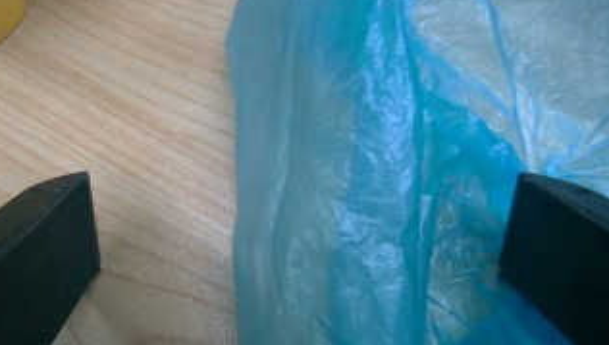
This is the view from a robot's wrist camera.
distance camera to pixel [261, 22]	0.109 meters
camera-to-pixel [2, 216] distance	0.061 meters
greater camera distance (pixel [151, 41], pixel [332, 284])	Pixel [151, 41]
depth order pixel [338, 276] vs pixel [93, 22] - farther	Pixel [93, 22]
